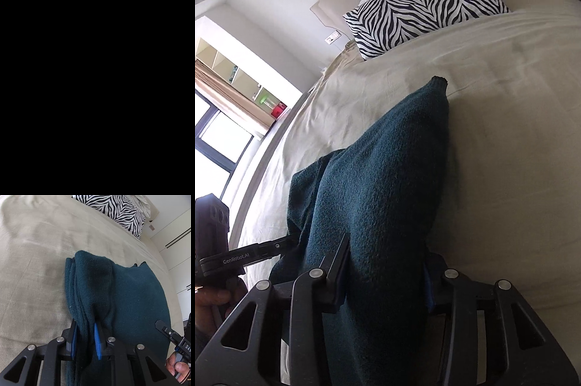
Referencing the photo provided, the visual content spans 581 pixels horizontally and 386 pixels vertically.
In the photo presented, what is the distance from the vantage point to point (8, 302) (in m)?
0.078

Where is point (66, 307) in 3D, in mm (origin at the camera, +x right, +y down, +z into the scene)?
(-38, 23, 124)

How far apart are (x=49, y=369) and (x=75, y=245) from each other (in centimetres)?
20.3

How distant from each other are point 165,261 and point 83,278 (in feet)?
7.020

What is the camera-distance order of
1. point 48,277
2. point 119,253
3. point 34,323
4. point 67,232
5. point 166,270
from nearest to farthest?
point 34,323 → point 48,277 → point 67,232 → point 119,253 → point 166,270

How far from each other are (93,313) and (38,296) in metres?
0.071

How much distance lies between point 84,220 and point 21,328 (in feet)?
1.102

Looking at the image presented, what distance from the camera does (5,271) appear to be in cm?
8.6

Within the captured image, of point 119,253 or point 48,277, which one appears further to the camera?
point 119,253

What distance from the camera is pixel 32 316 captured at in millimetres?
93

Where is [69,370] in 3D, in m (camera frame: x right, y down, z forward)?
(-0.026, 0.090, 0.079)

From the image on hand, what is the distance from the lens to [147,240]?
2.739 ft

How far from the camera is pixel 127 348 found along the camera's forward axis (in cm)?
7.1

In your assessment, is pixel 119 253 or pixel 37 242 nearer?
pixel 37 242

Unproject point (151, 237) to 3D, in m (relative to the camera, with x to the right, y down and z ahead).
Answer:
(1.356, -1.258, 1.784)

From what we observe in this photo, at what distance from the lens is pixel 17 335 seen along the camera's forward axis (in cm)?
7.2

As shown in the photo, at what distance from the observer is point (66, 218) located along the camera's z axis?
0.215 m

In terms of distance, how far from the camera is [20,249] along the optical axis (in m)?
0.108

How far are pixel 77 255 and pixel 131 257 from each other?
0.865 feet

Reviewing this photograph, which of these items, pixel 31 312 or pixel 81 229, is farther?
pixel 81 229

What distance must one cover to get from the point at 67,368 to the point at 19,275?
13.2 cm

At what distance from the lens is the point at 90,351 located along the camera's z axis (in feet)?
0.329

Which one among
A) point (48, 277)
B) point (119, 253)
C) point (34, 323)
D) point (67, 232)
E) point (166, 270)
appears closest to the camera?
point (34, 323)
